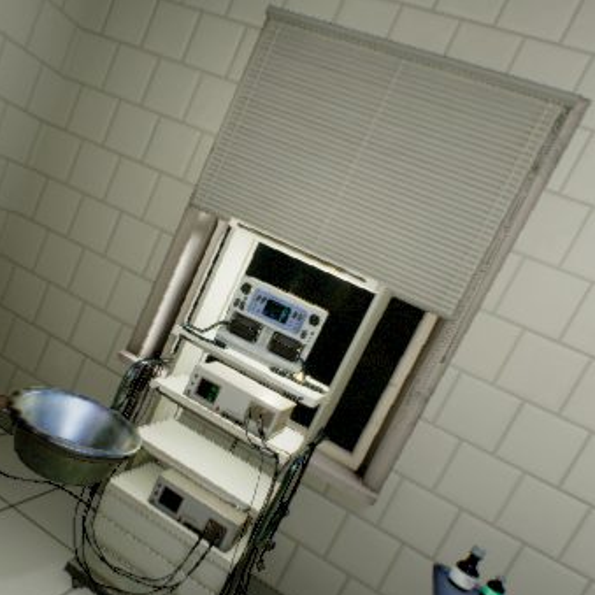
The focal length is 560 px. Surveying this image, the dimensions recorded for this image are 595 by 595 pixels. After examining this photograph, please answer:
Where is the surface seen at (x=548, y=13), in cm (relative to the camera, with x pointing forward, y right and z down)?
(240, 92, -106)

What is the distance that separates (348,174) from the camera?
248 centimetres

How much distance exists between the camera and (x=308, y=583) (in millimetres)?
2427

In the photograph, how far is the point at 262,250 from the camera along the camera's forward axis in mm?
2722

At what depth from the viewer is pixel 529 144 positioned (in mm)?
2332

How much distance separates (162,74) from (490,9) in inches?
56.6

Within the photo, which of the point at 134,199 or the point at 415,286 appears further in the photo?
the point at 134,199

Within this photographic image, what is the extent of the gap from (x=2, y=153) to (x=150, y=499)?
1893 mm

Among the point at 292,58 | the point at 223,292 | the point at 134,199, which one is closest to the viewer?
the point at 223,292

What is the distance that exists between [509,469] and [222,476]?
114 centimetres

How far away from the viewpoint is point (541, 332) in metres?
2.31

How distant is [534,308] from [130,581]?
6.05ft

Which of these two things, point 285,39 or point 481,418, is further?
point 285,39

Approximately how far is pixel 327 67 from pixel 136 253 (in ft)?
3.95

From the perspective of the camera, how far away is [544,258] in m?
2.33

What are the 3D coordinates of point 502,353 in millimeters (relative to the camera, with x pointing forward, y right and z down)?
(2330, 786, 234)

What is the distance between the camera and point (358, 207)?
2.46 meters

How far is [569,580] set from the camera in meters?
2.21

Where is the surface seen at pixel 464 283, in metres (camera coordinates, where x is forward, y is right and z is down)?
(2.34, 0.64, -0.04)

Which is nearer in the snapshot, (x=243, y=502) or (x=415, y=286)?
(x=243, y=502)

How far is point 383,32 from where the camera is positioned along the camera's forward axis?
2.54 metres

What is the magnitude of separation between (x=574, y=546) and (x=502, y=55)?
1908 millimetres

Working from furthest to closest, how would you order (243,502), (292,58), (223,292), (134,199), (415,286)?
(134,199) > (292,58) > (415,286) > (223,292) > (243,502)
